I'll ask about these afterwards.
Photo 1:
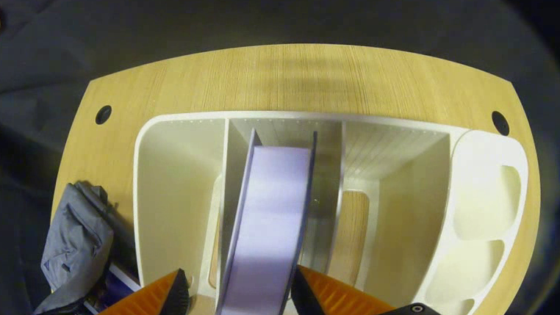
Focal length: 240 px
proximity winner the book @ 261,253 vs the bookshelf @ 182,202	the book
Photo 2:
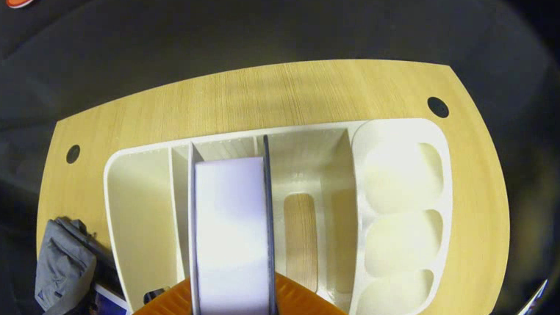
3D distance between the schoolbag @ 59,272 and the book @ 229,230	46 cm
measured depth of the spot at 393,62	47 cm
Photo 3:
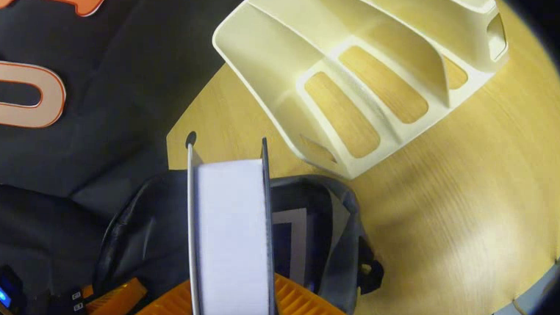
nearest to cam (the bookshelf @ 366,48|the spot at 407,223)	the spot at 407,223
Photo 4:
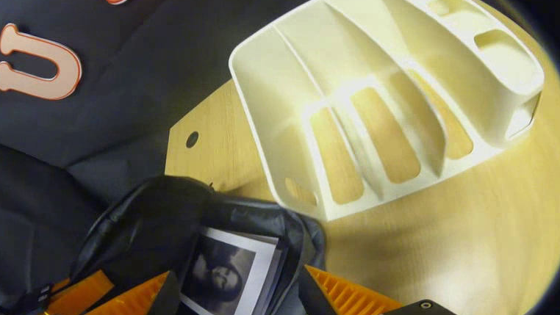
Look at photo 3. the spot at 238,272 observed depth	10 cm
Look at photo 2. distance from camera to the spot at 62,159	41 cm
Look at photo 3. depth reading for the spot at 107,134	58 cm
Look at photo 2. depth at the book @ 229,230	11 cm
